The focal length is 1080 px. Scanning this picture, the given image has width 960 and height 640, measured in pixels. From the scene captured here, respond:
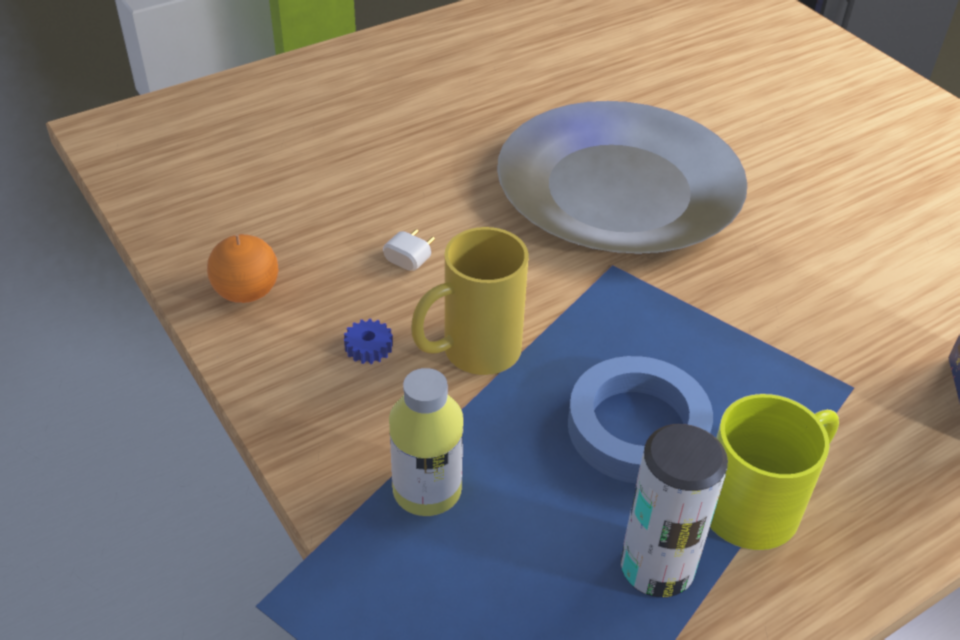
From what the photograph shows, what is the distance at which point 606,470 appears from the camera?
2.719 ft

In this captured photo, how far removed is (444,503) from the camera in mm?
797

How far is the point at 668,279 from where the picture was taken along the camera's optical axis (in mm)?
995

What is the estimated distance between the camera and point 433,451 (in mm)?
748

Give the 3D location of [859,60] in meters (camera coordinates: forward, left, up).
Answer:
(1.275, -0.449, 0.307)

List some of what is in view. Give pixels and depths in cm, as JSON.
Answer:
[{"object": "can", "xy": [672, 508], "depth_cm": 68.0}]

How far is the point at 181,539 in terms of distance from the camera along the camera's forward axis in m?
1.622

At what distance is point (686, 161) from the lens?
1112 millimetres

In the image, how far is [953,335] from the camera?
3.124 ft

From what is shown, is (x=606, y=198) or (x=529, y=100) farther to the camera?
(x=529, y=100)

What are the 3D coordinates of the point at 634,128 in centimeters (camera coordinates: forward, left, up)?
(114.4, -16.4, 20.3)

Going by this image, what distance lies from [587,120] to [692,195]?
149 millimetres

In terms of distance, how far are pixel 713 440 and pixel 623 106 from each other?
0.559 m

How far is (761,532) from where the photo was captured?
0.772 meters

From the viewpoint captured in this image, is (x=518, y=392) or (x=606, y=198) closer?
(x=518, y=392)

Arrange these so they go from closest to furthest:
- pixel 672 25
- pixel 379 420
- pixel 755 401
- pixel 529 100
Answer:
pixel 755 401 < pixel 379 420 < pixel 529 100 < pixel 672 25

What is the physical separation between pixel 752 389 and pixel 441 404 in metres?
0.301

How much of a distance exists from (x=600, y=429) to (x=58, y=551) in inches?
42.72
